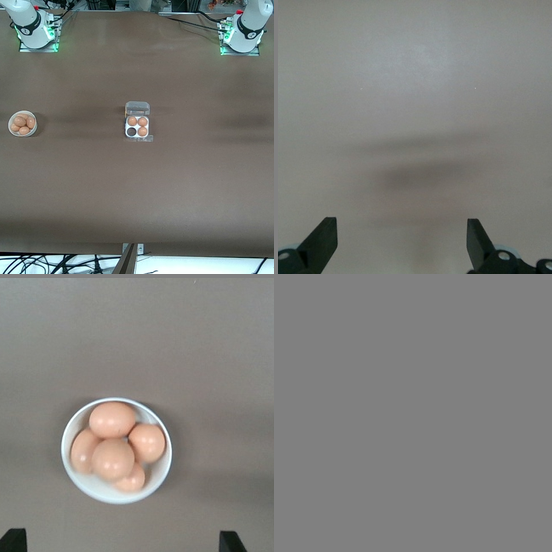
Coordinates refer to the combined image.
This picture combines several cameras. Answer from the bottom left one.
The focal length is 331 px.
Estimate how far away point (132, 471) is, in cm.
36.3
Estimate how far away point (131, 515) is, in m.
0.426
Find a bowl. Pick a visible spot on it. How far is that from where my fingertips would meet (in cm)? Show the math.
Where the fingertips would meet: pixel (125, 537), depth ≈ 16.4 cm
Bowl: pixel (116, 451), depth ≈ 33.5 cm
Forward = object depth - fingertip depth = 33.5 - 16.4 = 17.1 cm
Right of the fingertips ≈ -2.0 cm
Down from the fingertips ≈ -2.6 cm
Distance = √(forward² + right² + down²) = √(17.1² + (-2.0)² + (-2.6)²) = 17.4 cm
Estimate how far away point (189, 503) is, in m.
0.417
